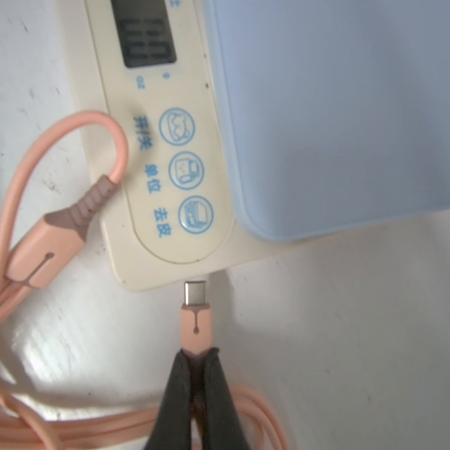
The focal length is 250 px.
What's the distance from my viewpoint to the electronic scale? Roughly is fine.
The camera is separated from the electronic scale by 9 cm.
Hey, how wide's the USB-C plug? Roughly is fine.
For the USB-C plug, the width is 1 cm.
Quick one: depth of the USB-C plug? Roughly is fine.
The scene depth at the USB-C plug is 8 cm.
